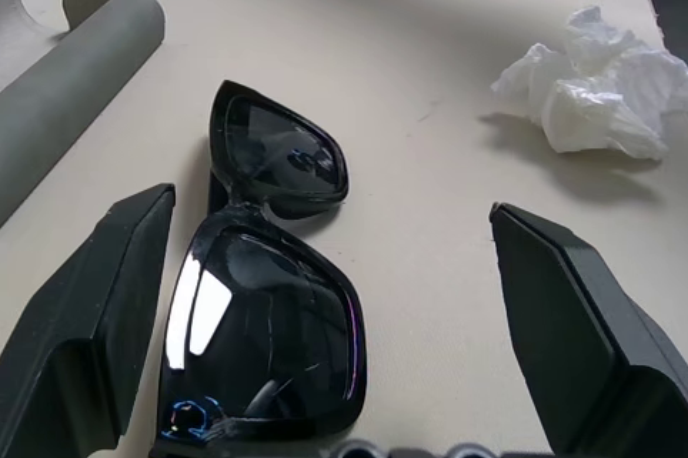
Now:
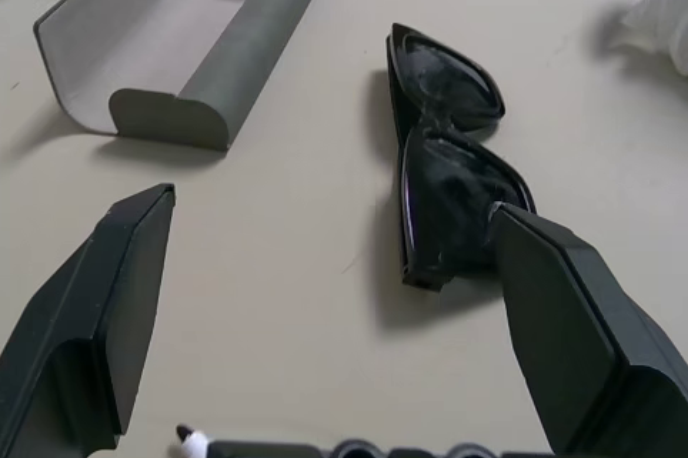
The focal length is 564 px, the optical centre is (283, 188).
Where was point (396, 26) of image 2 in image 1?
[226, 84]
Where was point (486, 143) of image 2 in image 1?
[314, 233]
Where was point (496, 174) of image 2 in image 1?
[311, 278]
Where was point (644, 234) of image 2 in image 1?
[498, 364]
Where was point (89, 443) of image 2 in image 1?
on the gripper
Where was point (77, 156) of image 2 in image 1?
out of view
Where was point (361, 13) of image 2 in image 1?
[208, 68]
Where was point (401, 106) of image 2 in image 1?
[214, 184]
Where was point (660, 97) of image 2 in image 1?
[530, 178]
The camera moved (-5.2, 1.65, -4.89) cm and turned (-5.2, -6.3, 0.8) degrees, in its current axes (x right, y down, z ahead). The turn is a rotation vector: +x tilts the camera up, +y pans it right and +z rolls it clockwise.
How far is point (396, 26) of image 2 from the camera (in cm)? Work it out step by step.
Same point in image 1: (226, 84)
Lens distortion: small
Corrected for the turn = (226, 84) rotated by (5.2, 6.3, -0.8) degrees = (286, 31)
Parallax in x = 286 - 396 = -110 px
Pixels from centre = 286 - 283 = 3 px
Depth = (focal length · move right - pixels from centre · move ahead) / parallax = (564 · (-5.2) - 3 · (-4.89)) / (-110) = (-2932.8 - (-14.67)) / (-110) = -2918.13 / (-110) = 26.5 cm
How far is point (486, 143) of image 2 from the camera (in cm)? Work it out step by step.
Same point in image 1: (314, 233)
Lens distortion: small
Corrected for the turn = (314, 233) rotated by (5.2, 6.3, -0.8) degrees = (377, 181)
Parallax in x = 377 - 486 = -109 px
Pixels from centre = 377 - 283 = 94 px
Depth = (focal length · move right - pixels from centre · move ahead) / parallax = (564 · (-5.2) - 94 · (-4.89)) / (-109) = (-2932.8 - (-459.66)) / (-109) = -2473.14 / (-109) = 22.7 cm
